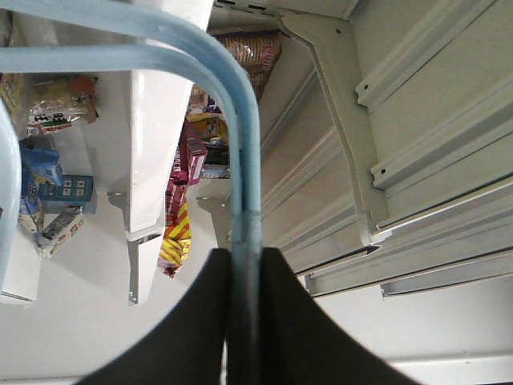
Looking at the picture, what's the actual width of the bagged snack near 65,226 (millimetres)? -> 66 mm
